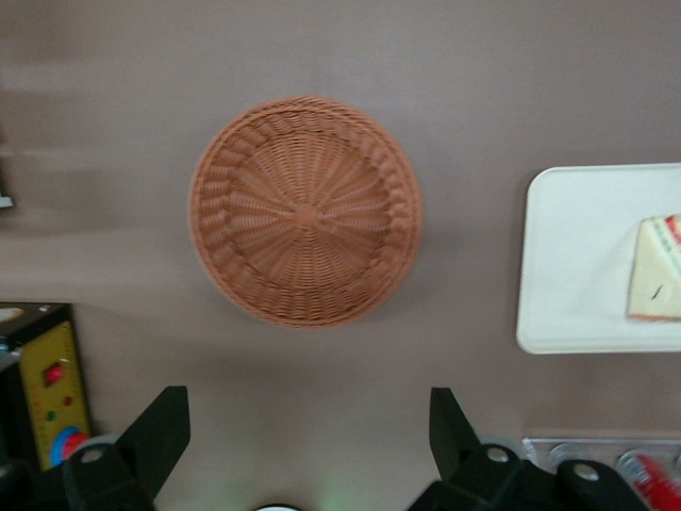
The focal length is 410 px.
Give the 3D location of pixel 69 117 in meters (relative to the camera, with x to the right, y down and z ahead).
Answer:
(-0.368, -0.193, 0.551)

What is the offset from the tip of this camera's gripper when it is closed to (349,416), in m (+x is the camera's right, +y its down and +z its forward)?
(0.022, 0.193, 0.486)

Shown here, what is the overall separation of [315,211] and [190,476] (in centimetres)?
50.0

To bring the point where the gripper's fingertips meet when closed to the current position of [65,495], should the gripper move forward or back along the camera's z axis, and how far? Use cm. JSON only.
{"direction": "back", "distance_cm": 6.9}

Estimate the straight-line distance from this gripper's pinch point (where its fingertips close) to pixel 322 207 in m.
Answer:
0.410

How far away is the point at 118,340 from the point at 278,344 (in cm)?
24.8

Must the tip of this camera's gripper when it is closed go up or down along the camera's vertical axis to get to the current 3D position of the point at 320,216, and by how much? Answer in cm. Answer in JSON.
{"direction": "up", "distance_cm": 11.2}

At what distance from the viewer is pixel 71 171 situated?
1.869ft

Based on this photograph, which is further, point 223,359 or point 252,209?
point 223,359

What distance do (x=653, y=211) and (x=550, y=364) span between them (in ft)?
0.832

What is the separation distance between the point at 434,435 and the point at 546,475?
4.2cm

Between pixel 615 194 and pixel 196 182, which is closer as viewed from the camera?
pixel 196 182

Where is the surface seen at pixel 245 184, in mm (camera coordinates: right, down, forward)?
(-132, -102, 553)

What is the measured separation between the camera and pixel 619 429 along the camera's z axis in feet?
2.083

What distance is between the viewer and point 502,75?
1.695 feet

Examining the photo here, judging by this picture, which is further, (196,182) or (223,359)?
(223,359)

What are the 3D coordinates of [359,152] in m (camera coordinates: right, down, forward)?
(0.020, -0.140, 0.532)

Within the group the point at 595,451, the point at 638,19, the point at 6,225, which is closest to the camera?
the point at 638,19

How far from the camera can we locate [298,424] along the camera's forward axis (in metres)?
0.656

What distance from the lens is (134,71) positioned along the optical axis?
1.750 feet

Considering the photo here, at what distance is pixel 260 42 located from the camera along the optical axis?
0.518 metres

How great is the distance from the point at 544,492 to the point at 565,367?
0.598 metres

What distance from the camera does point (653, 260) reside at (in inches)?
22.25

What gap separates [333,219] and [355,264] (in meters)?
0.069

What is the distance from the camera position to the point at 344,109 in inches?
18.87

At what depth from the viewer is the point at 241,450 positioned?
0.674m

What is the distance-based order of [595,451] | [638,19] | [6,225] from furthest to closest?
[595,451] → [6,225] → [638,19]
